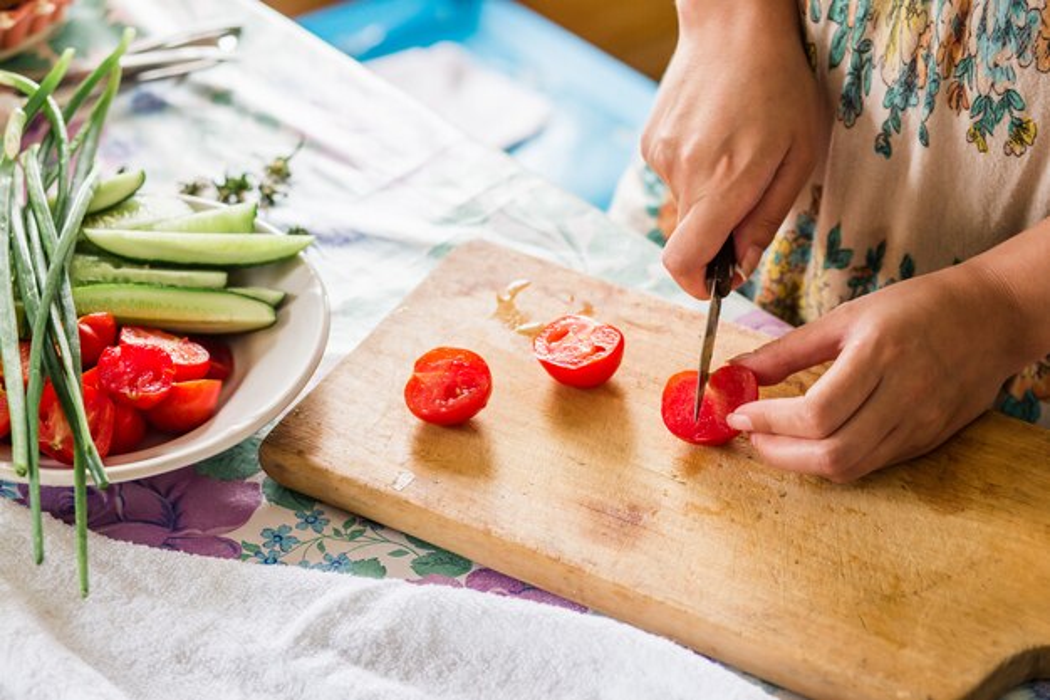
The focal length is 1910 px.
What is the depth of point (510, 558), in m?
0.92
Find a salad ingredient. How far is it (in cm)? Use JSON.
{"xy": [198, 247], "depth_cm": 100.1}
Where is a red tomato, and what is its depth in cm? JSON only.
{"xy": [712, 405], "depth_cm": 97.0}
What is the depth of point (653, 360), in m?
1.03
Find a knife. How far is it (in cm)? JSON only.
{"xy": [717, 291], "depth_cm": 97.8}
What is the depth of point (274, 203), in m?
1.16
